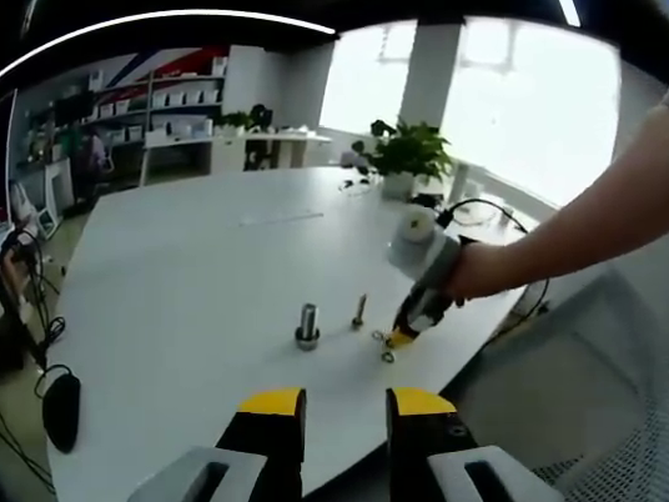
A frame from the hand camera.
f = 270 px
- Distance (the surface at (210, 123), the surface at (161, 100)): 7.7 ft
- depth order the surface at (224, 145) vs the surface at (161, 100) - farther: the surface at (161, 100)
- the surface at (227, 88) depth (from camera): 14.1 ft
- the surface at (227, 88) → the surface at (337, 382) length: 18.8 ft
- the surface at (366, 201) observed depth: 3.3 ft
